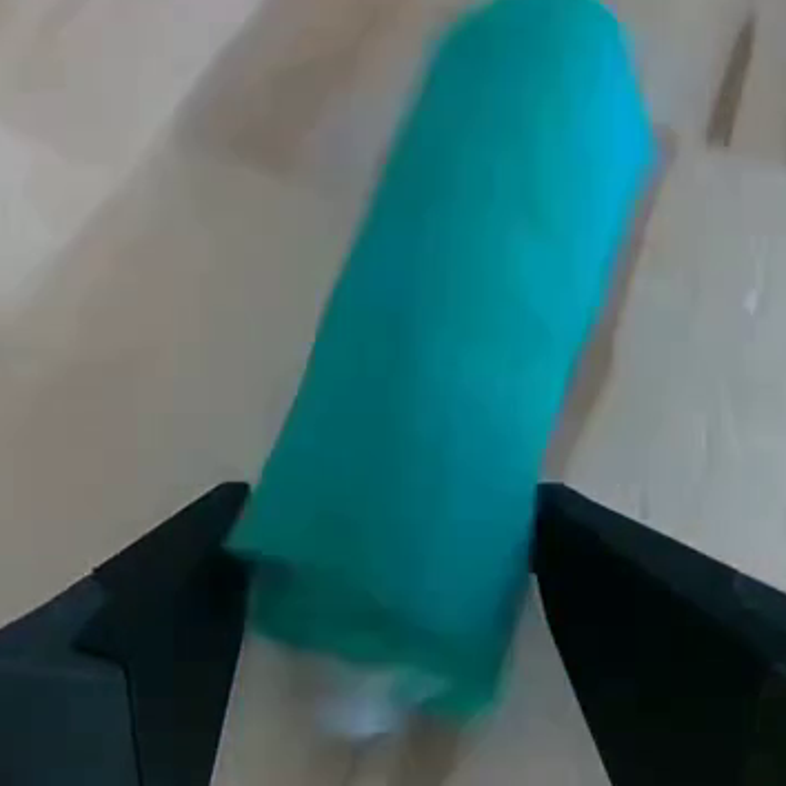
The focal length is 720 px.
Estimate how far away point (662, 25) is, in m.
0.169
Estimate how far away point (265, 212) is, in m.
0.141
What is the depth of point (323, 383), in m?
0.101
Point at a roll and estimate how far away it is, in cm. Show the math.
Location: (460, 351)
Edges: (320, 322), (565, 394)
Size in pixels = √((565 − 320)² + (394 − 322)²) = 255 px
True size ≈ 3.7 cm
Depth = focal length × true size / size in pixels = 720 × 3.7 / 255 = 10.4 cm
